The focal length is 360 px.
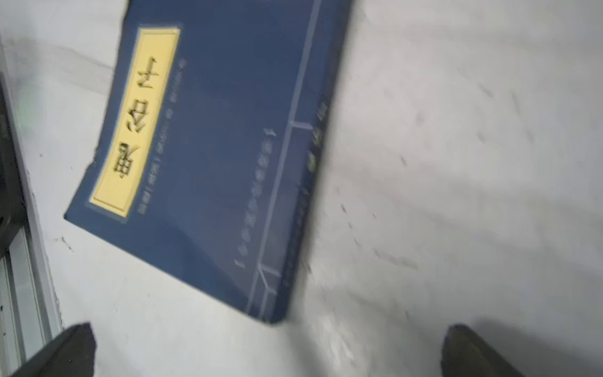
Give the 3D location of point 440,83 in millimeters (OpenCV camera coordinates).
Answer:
(44, -31, 115)

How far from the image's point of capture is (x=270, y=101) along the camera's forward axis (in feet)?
0.452

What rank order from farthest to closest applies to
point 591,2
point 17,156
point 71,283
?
point 17,156
point 71,283
point 591,2

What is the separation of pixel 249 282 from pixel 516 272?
0.081 metres

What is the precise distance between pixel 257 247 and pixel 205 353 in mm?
50

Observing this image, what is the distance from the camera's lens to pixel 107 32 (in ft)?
0.743

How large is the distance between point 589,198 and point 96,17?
290 mm

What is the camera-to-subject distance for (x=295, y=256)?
0.132m

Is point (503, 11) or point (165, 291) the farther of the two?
point (165, 291)

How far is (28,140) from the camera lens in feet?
0.866

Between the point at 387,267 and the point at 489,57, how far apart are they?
0.067 metres

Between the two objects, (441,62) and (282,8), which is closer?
(441,62)

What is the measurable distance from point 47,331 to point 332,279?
18.9 cm

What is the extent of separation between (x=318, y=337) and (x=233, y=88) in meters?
0.094

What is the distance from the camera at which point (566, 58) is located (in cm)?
10.0

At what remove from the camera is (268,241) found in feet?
0.430

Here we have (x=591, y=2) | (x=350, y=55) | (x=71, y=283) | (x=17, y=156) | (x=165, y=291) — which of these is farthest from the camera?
(x=17, y=156)

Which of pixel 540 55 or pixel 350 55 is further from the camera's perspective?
pixel 350 55

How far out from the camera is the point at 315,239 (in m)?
0.132

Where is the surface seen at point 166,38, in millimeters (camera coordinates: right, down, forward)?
(-70, -72, 171)

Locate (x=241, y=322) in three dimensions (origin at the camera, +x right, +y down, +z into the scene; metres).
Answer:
(-0.024, 0.047, 0.142)

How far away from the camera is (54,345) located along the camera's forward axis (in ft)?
0.267

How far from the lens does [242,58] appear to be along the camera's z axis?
14.7 centimetres
